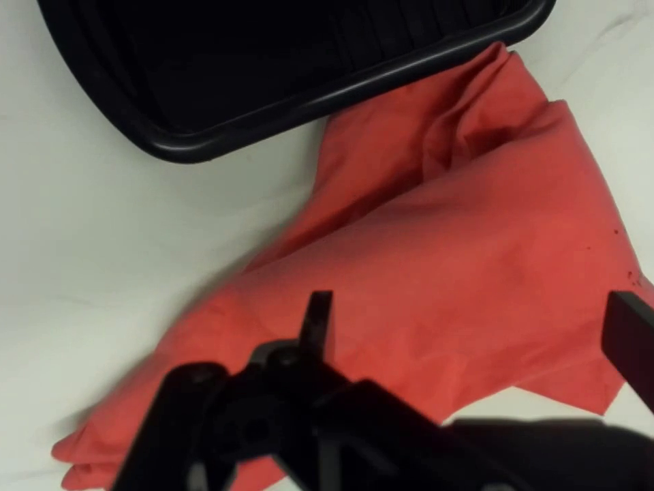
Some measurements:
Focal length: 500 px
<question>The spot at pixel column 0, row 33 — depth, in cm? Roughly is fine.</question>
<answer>27 cm</answer>
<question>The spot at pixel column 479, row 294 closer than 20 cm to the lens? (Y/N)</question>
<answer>N</answer>
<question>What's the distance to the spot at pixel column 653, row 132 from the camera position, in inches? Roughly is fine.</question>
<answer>12 in</answer>
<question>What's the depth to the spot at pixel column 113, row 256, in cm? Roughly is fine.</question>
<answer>29 cm</answer>
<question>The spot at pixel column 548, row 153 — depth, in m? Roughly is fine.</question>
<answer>0.23 m</answer>
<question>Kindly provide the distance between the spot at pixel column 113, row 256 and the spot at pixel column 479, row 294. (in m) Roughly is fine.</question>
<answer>0.20 m</answer>
